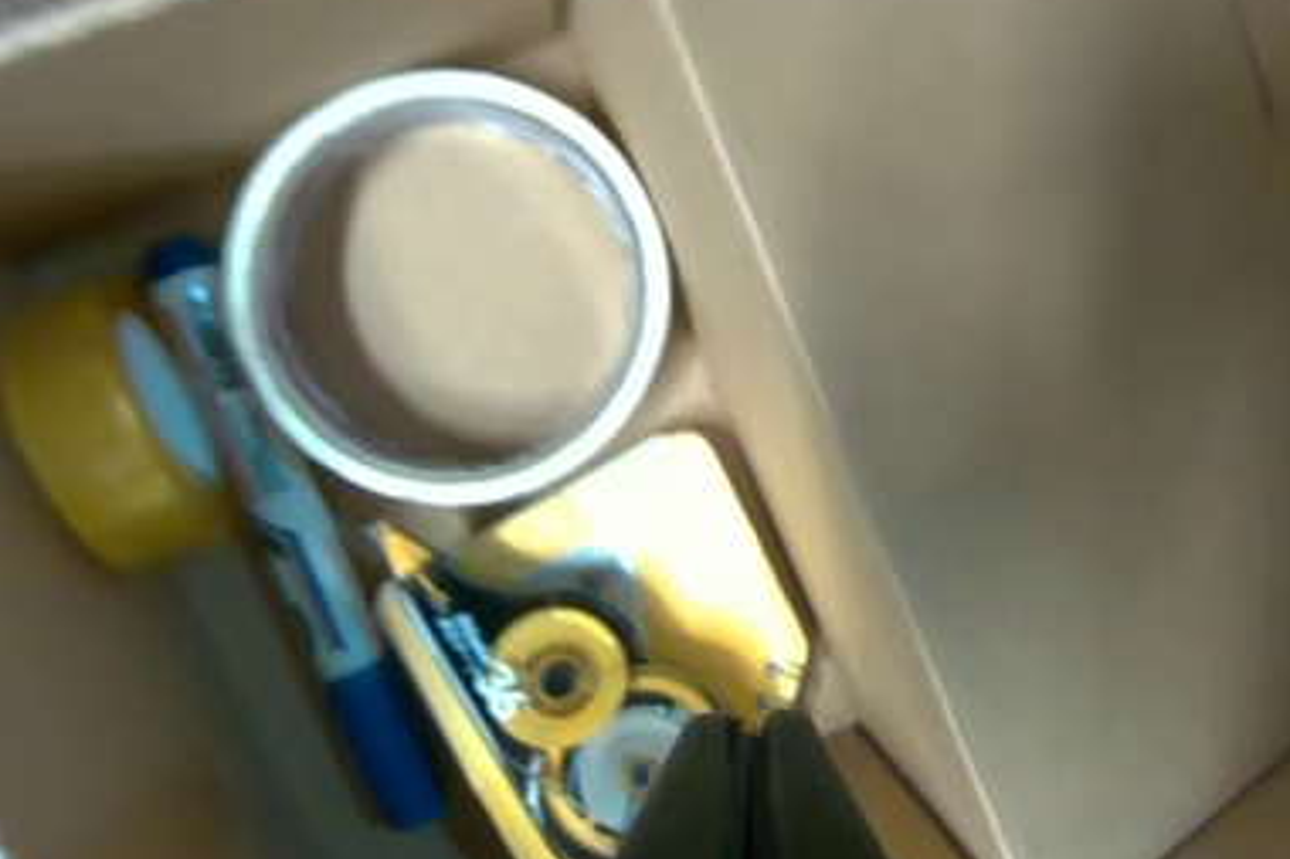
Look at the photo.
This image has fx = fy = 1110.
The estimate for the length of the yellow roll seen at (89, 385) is 5.4cm.
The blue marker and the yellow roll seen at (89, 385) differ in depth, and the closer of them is the yellow roll.
